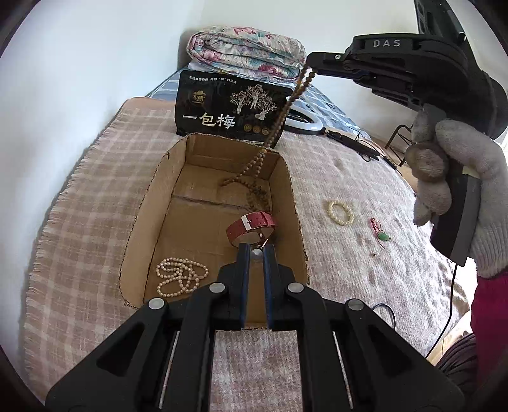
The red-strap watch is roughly 5.7 centimeters across.
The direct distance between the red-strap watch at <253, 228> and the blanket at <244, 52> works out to 111.1 centimeters.
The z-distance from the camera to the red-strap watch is 21.1 centimeters.
